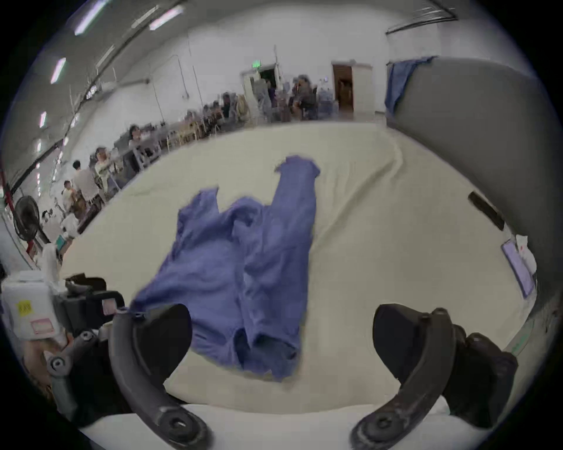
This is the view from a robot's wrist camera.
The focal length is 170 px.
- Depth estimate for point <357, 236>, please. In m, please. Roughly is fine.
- Maybe 0.28 metres.
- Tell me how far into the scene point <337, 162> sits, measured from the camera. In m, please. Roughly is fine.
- I'd estimate 0.53 metres.
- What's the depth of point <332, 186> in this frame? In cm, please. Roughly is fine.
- 42 centimetres from the camera.
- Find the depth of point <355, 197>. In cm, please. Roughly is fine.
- Roughly 37 centimetres.
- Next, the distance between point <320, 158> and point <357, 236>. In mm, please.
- About 399 millimetres apart.
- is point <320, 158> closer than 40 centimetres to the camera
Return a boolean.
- false
